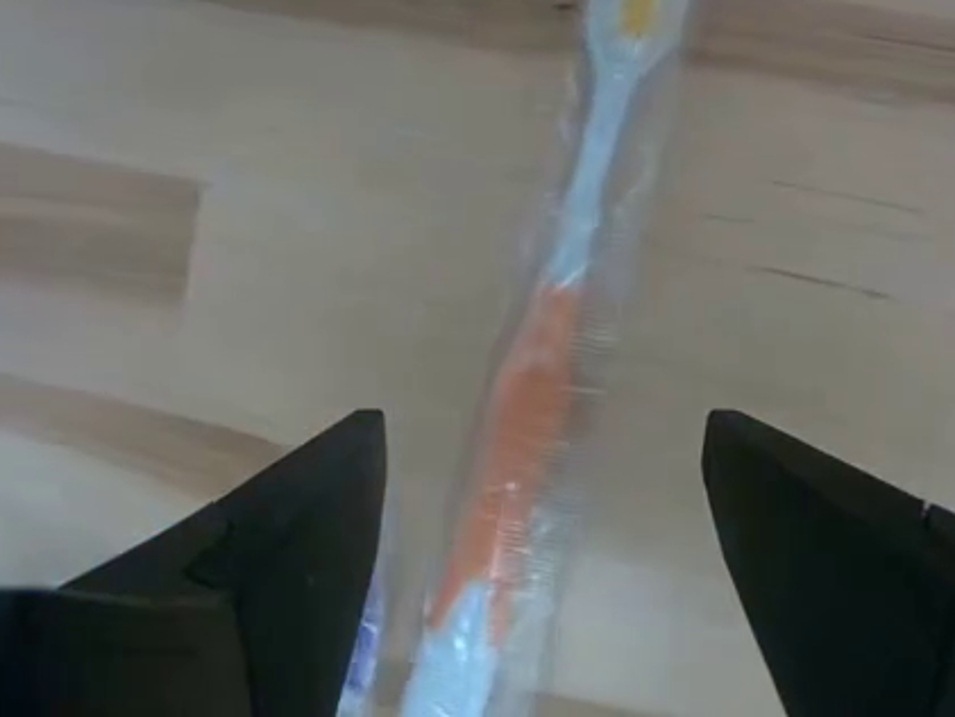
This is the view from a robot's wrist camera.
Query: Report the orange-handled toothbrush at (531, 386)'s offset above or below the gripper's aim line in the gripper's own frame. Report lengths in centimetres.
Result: Up: 0.3 centimetres.
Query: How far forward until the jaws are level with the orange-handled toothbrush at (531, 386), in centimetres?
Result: 1.4 centimetres.
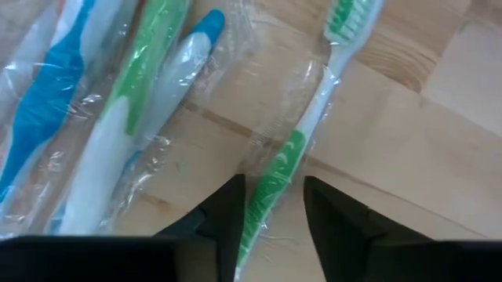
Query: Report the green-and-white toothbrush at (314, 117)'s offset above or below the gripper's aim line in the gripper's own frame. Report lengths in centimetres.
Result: Up: 2.9 centimetres.
